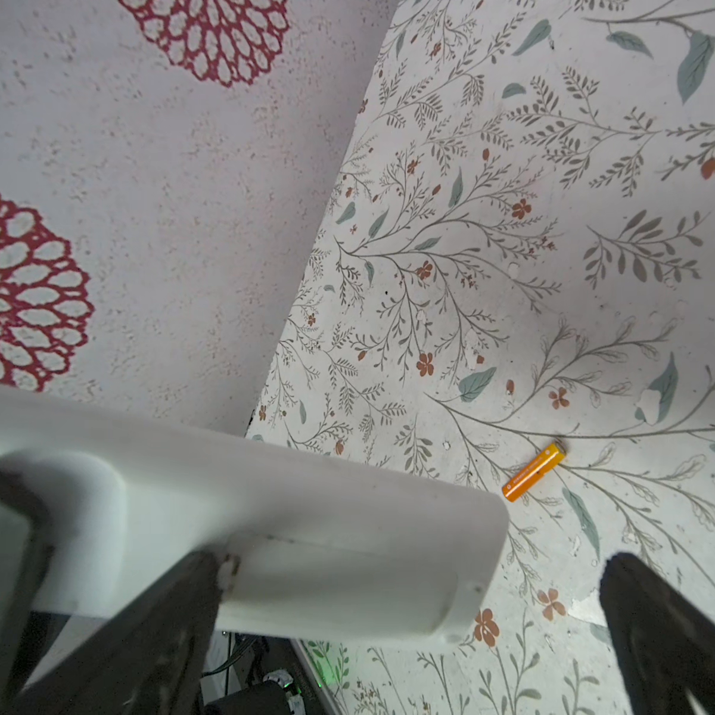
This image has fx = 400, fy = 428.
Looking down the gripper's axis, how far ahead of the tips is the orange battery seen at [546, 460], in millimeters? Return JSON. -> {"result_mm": 111}
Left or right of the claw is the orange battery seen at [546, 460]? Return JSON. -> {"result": "right"}
